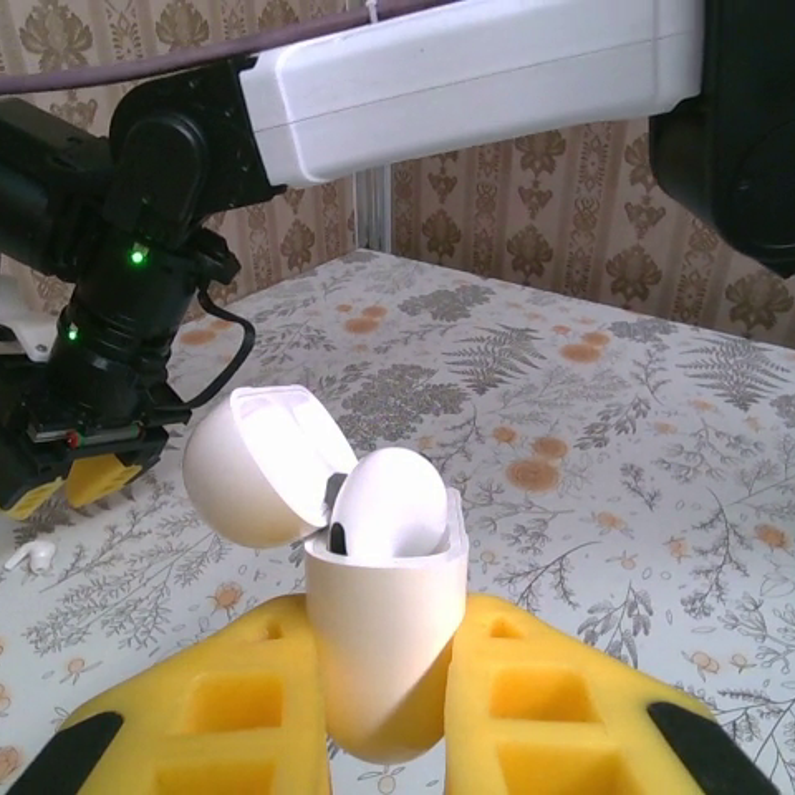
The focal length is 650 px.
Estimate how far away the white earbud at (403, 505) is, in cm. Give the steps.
True size ≈ 1.5 cm
Edge pixels: (335, 505), (446, 505)
Size in the image = 446 − 335 = 111 px
Depth = focal length × true size / size in the image = 650 × 1.5 / 111 = 8.8 cm
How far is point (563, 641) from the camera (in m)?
0.075
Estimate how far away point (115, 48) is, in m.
0.630
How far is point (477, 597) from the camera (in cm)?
8.7
